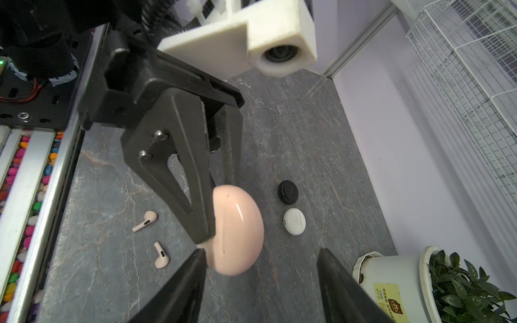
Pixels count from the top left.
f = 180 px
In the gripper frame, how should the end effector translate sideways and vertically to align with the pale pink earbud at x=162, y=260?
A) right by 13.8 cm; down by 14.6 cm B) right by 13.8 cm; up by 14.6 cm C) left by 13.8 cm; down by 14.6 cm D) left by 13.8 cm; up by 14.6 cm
C) left by 13.8 cm; down by 14.6 cm
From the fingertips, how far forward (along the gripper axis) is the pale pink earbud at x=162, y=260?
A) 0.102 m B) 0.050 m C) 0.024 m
A) 0.102 m
